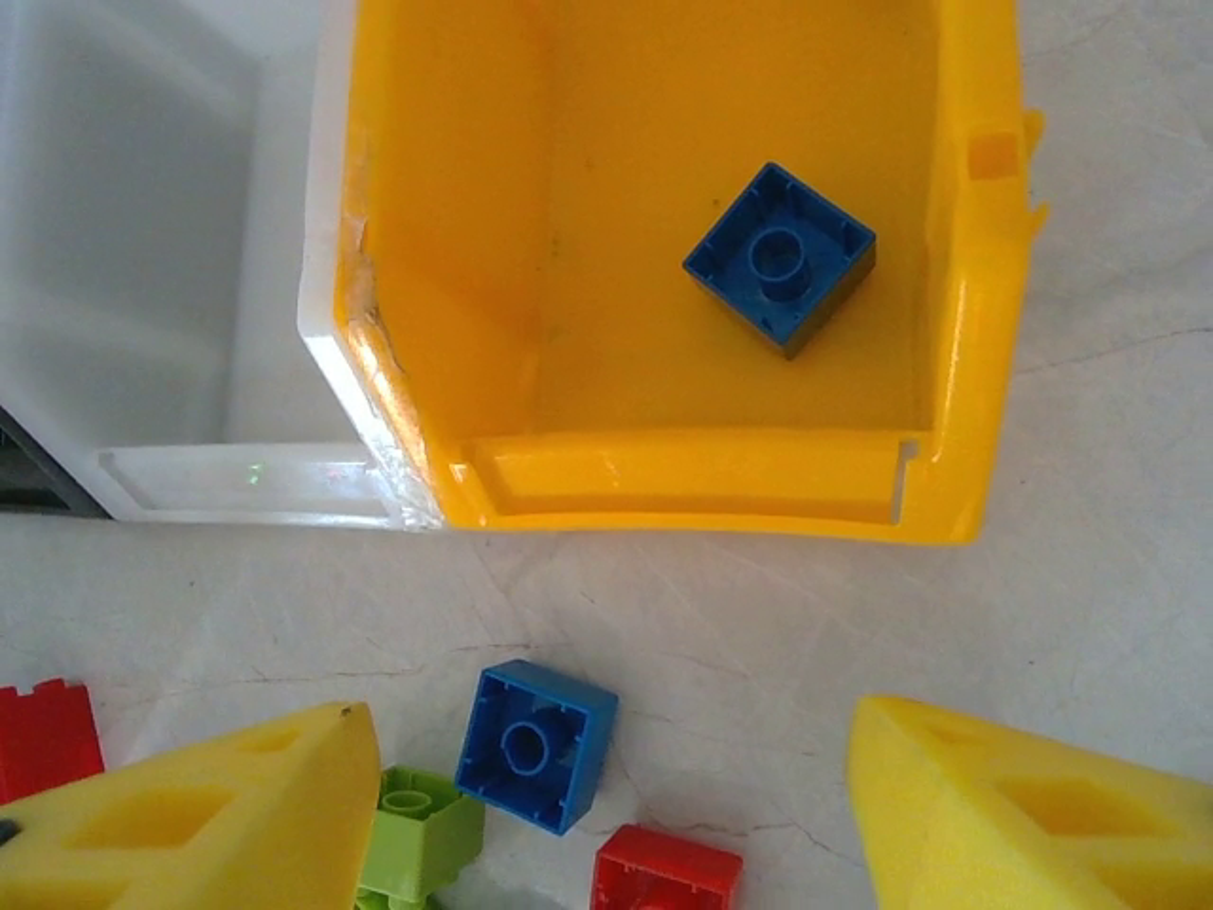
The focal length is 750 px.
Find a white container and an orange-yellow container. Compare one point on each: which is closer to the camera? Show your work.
White container: at (228, 484), depth ≈ 20.4 cm
Orange-yellow container: at (683, 503), depth ≈ 16.2 cm
Comparison: 16.2 < 20.4
Answer: orange-yellow container
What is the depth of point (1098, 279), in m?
0.169
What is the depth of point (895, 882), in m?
0.080
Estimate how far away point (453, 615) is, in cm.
22.0
